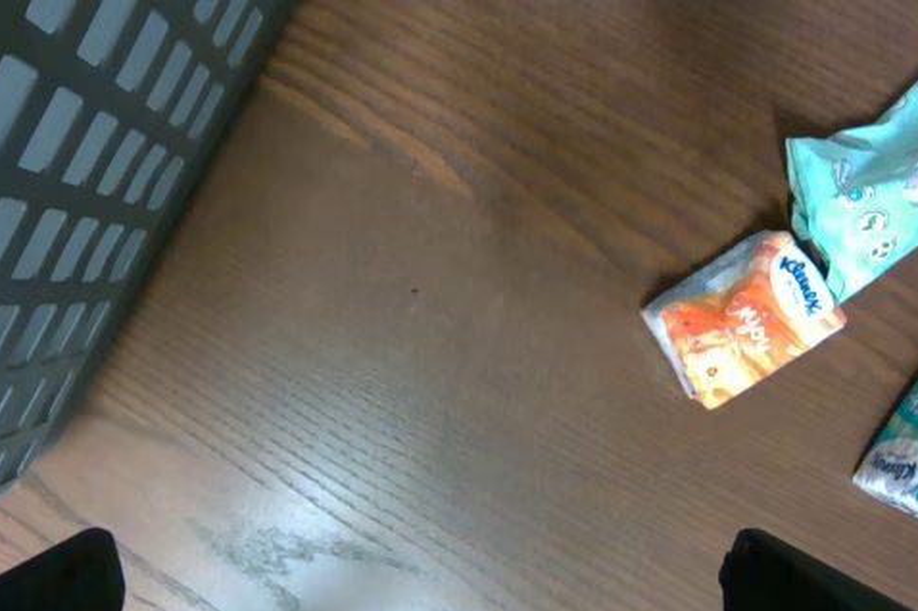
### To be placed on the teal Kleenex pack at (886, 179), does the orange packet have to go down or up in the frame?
Up.

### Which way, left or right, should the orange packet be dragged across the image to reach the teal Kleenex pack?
Right.

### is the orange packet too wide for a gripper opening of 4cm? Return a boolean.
True

